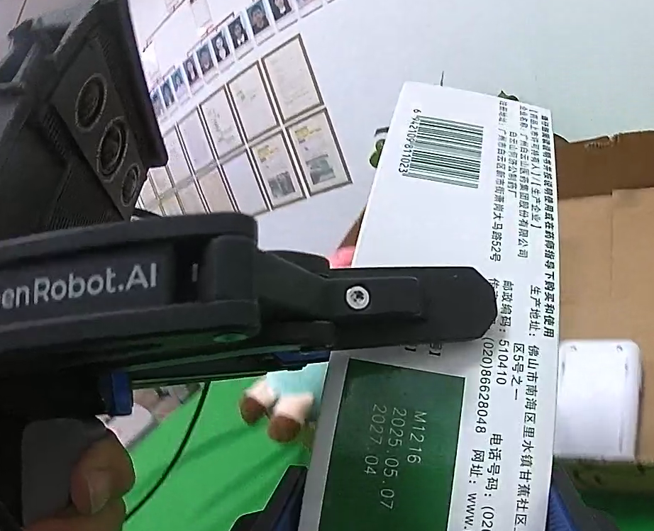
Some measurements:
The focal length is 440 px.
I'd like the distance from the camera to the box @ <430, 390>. 10.5 cm
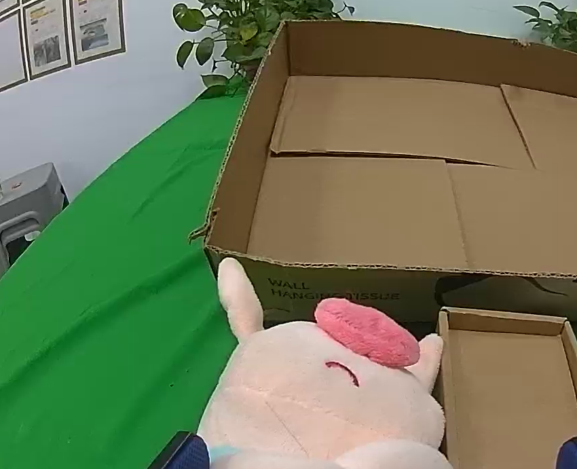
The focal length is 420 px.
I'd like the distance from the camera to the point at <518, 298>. 22.2 cm
